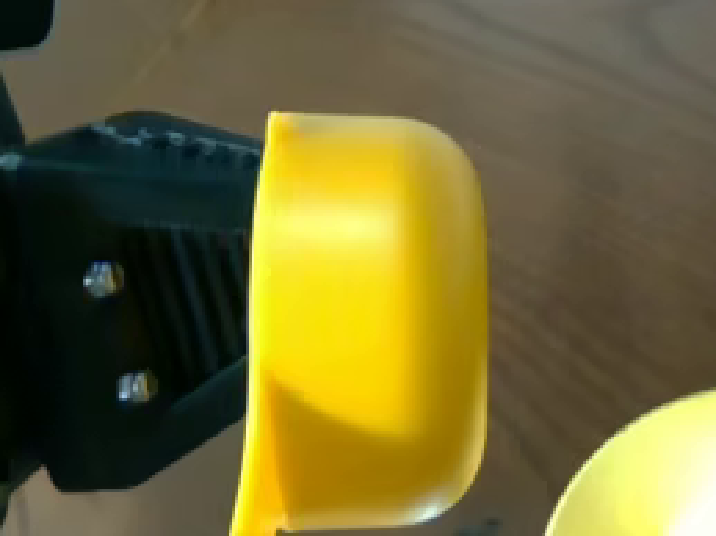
Prompt: The point at [189, 266]: how much farther than the point at [261, 252]?
Response: 0.05 m

Prompt: please estimate depth for the point at [352, 70]
Response: 0.68 m

Prompt: How far apart are the point at [463, 368] and the point at [261, 252] in real space, point to point?
Response: 0.03 m

Prompt: Give me the depth of the point at [463, 368].
Response: 0.12 m

Prompt: camera to the point at [92, 473] distance pls
Response: 0.16 m

Prompt: What's the range from the camera to the point at [335, 192]?
Response: 0.12 m

Prompt: Next, the distance between the point at [352, 70] and the point at [189, 266].
Response: 0.54 m

Prompt: For this image, determine the depth of the point at [291, 368].
Response: 0.12 m

